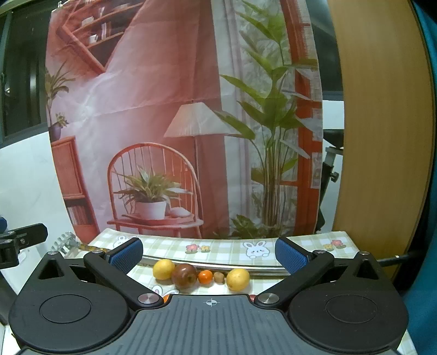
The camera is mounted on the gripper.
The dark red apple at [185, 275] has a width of 62 mm.
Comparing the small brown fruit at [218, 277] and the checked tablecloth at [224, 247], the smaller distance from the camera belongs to the small brown fruit.
